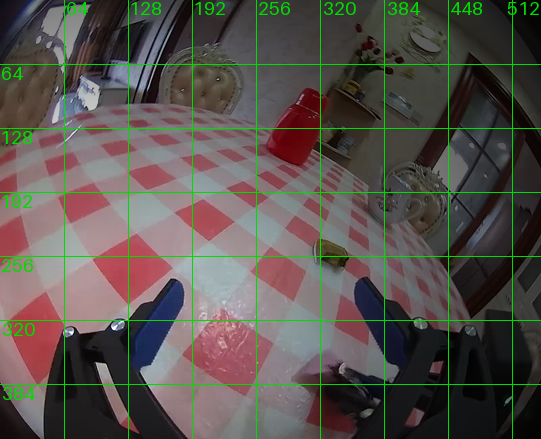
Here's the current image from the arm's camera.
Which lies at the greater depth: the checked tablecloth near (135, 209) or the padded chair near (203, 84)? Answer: Probably the padded chair.
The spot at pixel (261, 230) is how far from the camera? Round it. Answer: Somewhere near 29 centimetres.
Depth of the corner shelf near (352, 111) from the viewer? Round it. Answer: The depth is 123 centimetres.
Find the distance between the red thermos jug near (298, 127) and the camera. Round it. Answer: I'd estimate 55 centimetres.
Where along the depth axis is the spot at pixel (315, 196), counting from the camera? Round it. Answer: I'd estimate 48 centimetres.
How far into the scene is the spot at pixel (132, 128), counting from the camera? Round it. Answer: It's about 35 centimetres away.
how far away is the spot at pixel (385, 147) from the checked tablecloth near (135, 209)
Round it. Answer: It's about 156 centimetres.
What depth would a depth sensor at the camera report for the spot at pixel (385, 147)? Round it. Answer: The camera is 128 centimetres from the spot at pixel (385, 147).
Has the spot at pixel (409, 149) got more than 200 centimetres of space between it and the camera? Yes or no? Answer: No
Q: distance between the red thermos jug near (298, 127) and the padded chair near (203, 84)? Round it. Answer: 82 centimetres
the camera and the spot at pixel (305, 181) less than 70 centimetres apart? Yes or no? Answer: Yes
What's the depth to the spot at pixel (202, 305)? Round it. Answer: About 16 centimetres.
